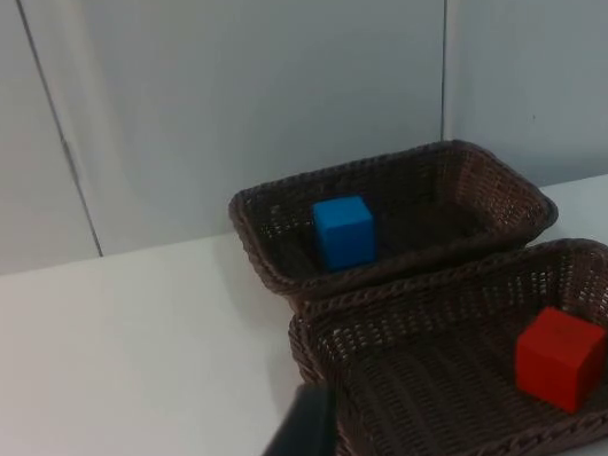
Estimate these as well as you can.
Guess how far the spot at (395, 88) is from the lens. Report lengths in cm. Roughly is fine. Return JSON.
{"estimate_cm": 75}

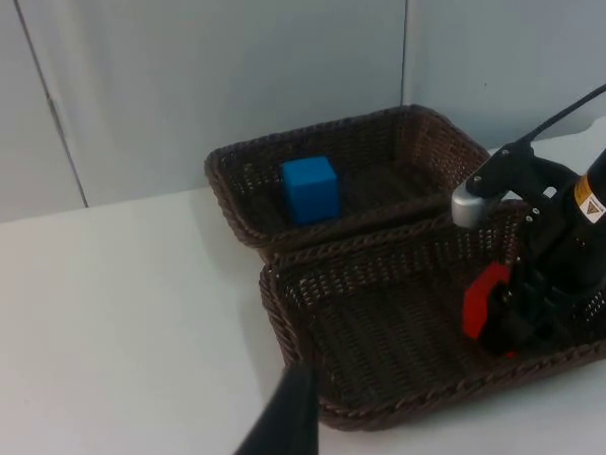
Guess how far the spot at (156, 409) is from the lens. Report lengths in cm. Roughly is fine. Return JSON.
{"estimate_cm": 52}

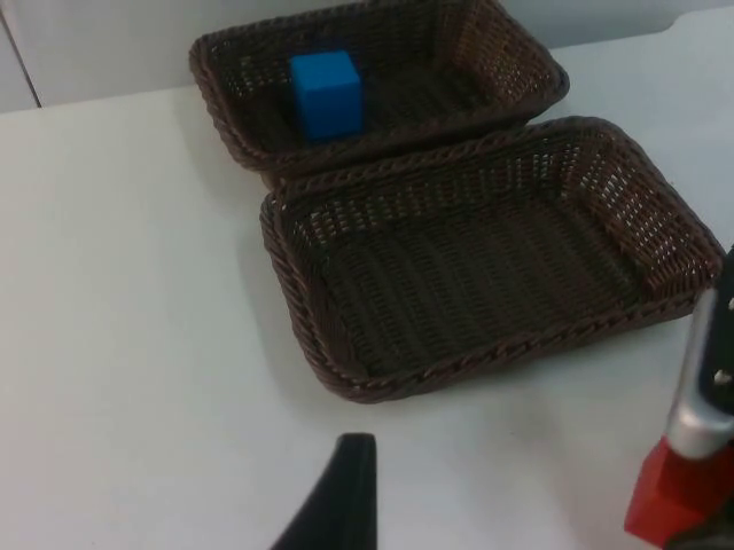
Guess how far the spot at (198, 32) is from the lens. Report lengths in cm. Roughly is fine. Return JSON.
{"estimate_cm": 65}

